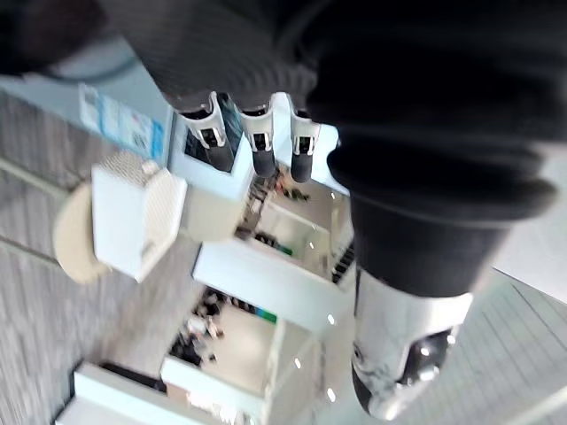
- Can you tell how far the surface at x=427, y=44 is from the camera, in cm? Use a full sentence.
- The surface at x=427, y=44 sits 4.0 cm from the camera.
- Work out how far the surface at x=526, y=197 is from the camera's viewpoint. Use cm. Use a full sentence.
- Seen from the camera, the surface at x=526, y=197 lies at a depth of 4.4 cm.
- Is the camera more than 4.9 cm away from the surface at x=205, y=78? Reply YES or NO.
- YES
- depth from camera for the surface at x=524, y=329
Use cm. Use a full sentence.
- The surface at x=524, y=329 has a depth from the camera of 127.5 cm.
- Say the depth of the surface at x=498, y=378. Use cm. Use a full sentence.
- Along the camera's viewing axis, the surface at x=498, y=378 is 127.9 cm out.
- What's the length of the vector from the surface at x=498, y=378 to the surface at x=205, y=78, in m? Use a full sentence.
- As the crow flies, the surface at x=498, y=378 to the surface at x=205, y=78 is 1.766 m.
